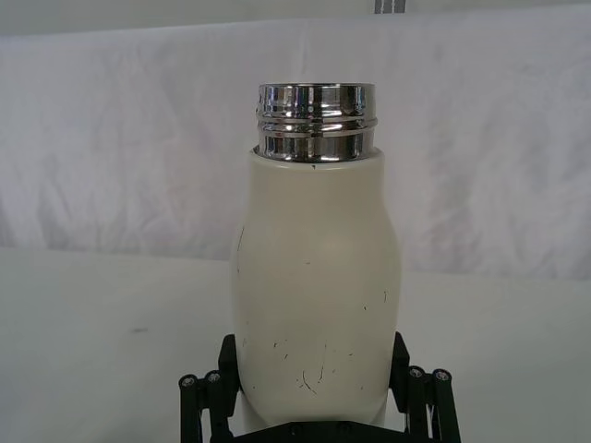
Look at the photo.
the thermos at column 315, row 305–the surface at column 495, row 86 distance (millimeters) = 429
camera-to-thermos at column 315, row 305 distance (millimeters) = 121
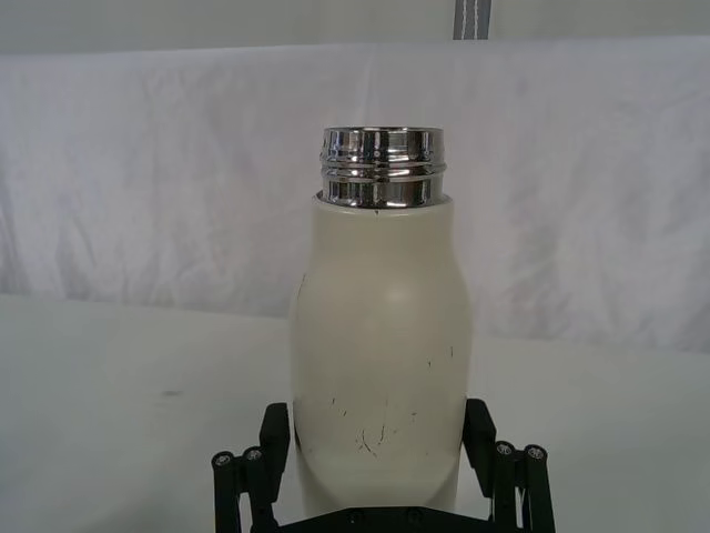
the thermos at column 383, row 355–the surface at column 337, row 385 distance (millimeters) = 19
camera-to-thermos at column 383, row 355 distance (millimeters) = 141
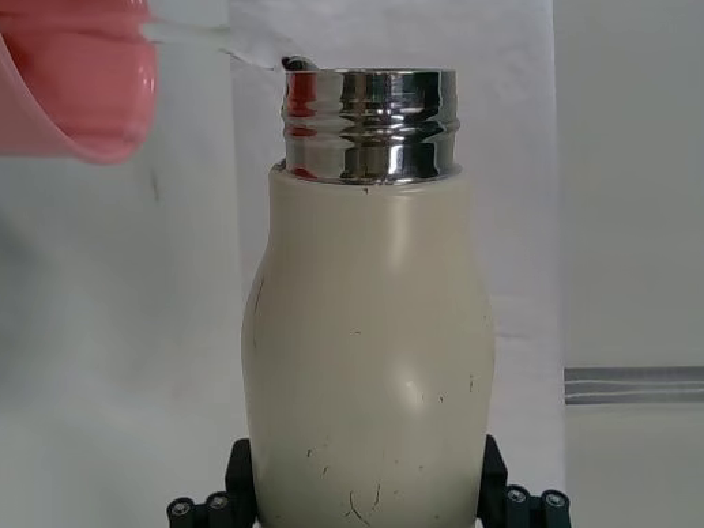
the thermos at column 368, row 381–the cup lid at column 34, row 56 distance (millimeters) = 128
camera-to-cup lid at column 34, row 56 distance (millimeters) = 149
